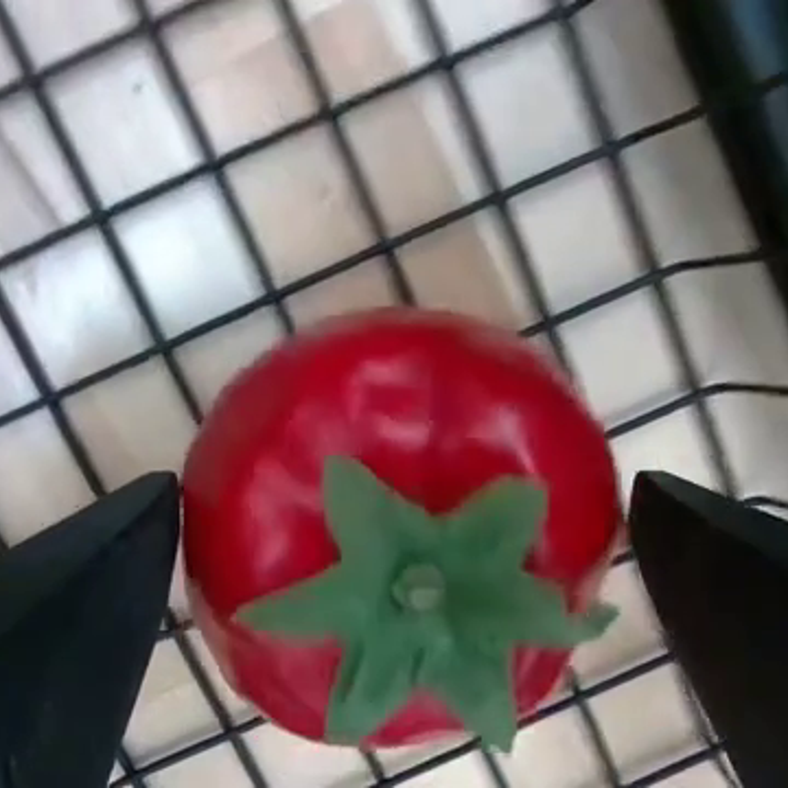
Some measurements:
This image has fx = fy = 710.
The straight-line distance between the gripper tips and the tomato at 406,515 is 2.0 cm.
